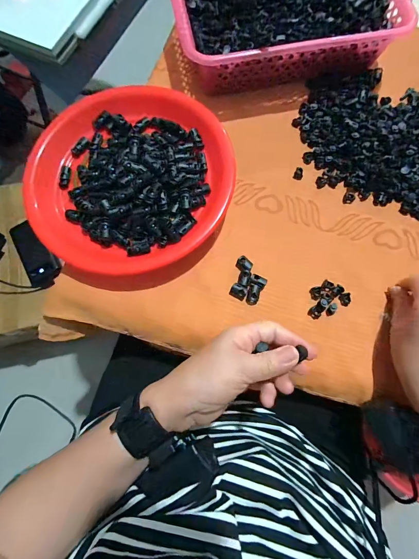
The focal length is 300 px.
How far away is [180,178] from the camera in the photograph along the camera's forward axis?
14.24 inches

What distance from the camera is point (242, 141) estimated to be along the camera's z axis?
1.354 ft

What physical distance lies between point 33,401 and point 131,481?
0.72 meters

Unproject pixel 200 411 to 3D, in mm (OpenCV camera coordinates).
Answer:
(-8, 112, 252)

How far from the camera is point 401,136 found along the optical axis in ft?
1.28

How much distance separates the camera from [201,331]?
13.02 inches

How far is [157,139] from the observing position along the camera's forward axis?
38.9 centimetres

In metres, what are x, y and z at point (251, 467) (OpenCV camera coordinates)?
(0.041, 0.181, 0.285)

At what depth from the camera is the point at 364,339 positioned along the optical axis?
346mm

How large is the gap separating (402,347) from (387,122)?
0.30 m

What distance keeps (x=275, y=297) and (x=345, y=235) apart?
12.6cm

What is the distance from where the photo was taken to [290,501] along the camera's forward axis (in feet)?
0.89

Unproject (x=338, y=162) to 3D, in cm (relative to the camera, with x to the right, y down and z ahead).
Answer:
(17.6, -15.8, 40.1)

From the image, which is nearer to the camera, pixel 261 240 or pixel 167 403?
pixel 167 403

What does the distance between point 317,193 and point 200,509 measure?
0.38 m

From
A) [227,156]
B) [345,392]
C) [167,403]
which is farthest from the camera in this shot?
[227,156]

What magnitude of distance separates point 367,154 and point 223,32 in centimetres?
25.8

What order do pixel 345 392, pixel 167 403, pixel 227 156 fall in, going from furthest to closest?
1. pixel 227 156
2. pixel 345 392
3. pixel 167 403

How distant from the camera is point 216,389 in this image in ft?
0.83

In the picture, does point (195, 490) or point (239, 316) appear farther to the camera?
point (239, 316)

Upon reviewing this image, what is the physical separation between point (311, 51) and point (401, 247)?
0.28 metres

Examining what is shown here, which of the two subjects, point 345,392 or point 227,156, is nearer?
point 345,392

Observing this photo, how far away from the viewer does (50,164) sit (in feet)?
1.27
